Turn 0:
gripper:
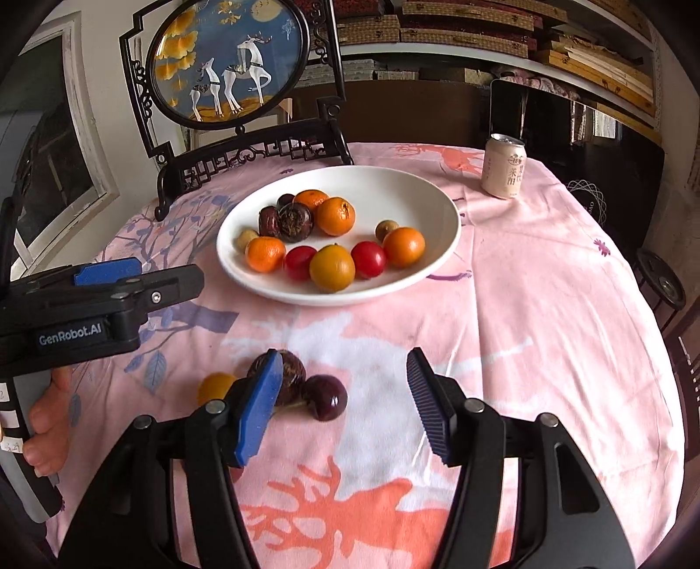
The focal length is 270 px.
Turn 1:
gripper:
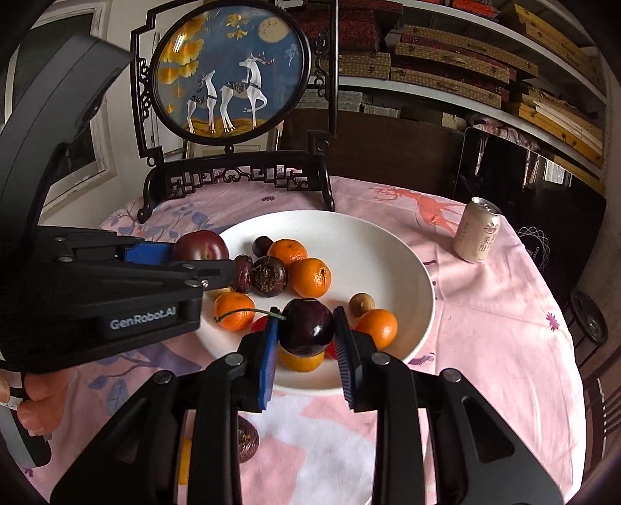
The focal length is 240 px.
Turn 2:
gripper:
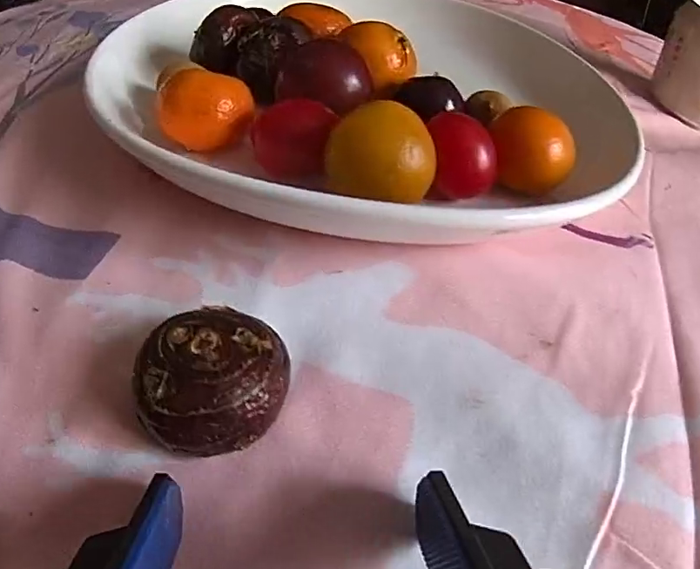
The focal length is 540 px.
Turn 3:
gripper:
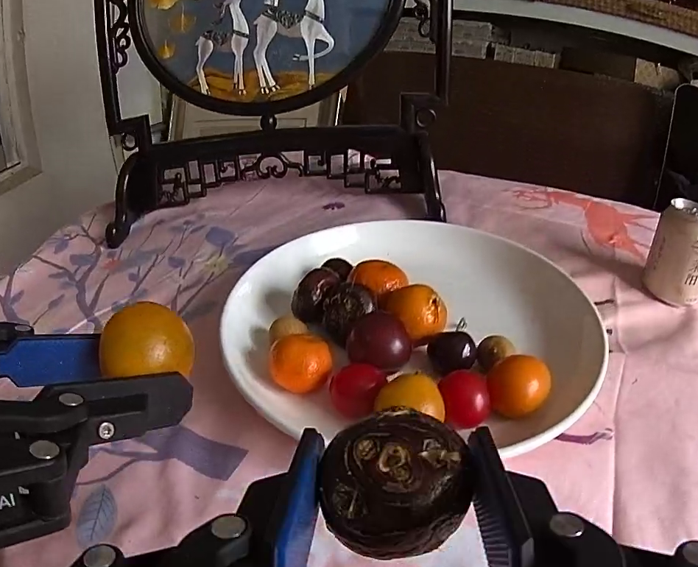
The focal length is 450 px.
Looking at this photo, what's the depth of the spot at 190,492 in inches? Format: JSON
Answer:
{"result_in": 8.5}
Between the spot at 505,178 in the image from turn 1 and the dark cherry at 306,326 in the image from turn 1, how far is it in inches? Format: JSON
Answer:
{"result_in": 42.9}
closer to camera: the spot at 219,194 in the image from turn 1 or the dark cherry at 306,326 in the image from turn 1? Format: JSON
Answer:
{"result": "dark cherry at 306,326 in the image from turn 1"}
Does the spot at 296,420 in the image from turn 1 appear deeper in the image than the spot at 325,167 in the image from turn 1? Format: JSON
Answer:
{"result": false}
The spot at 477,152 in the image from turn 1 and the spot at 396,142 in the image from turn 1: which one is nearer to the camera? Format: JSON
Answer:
{"result": "spot at 477,152 in the image from turn 1"}
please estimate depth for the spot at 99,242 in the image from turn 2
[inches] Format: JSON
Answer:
{"result_in": 6.9}
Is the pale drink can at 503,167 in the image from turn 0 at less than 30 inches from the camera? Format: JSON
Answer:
{"result": true}
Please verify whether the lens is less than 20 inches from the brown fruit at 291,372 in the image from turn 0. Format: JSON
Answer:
{"result": true}
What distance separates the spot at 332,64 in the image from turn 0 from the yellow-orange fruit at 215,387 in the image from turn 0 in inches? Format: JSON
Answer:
{"result_in": 19.9}
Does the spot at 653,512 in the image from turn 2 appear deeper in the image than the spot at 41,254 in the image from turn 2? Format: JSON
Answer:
{"result": false}
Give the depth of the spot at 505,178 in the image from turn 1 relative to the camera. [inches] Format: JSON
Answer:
{"result_in": 28.0}
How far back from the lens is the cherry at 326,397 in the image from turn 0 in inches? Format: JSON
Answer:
{"result_in": 5.9}
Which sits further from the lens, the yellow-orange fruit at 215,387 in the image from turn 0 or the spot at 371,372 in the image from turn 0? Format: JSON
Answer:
{"result": "spot at 371,372 in the image from turn 0"}
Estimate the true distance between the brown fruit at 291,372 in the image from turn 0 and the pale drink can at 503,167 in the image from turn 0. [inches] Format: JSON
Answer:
{"result_in": 14.5}
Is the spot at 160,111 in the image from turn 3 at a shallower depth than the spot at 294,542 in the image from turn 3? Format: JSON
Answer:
{"result": false}
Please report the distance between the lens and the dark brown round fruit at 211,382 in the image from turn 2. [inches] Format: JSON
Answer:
{"result_in": 4.6}
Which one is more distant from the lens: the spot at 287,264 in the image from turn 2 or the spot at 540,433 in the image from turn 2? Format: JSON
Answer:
{"result": "spot at 287,264 in the image from turn 2"}
